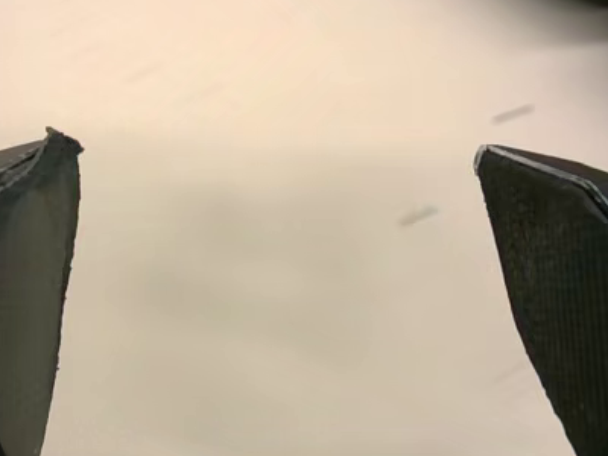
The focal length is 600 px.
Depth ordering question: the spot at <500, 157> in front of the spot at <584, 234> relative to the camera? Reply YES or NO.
NO
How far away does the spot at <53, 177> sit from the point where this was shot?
3.1 inches
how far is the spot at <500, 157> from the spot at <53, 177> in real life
2.7 inches
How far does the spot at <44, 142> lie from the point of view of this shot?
3.3 inches
